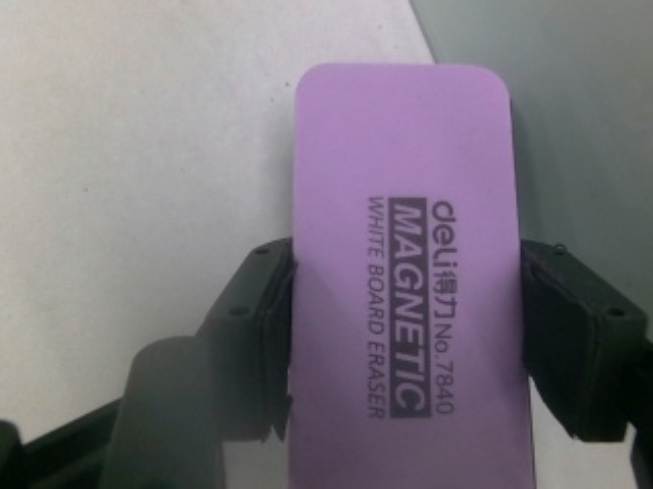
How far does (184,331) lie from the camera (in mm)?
120

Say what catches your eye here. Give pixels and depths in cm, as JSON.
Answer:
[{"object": "whiteboard", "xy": [609, 133], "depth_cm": 9.2}, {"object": "eraser", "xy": [407, 267], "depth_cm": 8.1}]

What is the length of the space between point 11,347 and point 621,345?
0.136m

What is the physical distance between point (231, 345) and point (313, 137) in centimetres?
4.2

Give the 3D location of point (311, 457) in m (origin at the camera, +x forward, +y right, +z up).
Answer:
(0.078, -0.002, -0.037)

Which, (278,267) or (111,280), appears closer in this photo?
(278,267)

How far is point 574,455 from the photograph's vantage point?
4.49 inches

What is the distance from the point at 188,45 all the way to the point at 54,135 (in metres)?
0.045

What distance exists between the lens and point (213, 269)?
0.402 ft

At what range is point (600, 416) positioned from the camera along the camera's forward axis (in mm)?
65

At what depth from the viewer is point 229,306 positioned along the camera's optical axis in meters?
0.071

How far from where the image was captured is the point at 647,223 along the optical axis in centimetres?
8.9

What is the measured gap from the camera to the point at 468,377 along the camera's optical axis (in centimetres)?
7.7

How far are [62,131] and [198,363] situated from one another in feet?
0.320

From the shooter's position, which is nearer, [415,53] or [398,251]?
[398,251]

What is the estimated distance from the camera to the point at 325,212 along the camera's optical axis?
0.274 feet

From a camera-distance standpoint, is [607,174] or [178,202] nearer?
[607,174]

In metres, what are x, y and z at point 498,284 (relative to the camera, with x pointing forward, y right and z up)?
(0.080, 0.032, -0.007)
